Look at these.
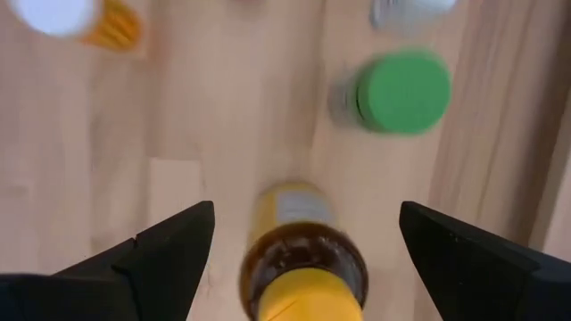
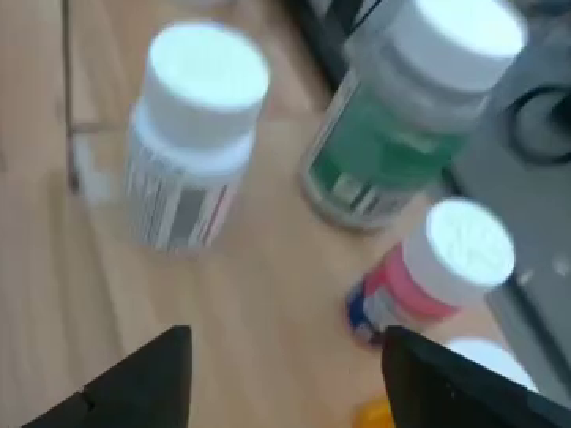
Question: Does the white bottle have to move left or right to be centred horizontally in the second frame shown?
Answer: right

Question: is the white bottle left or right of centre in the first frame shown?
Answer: right

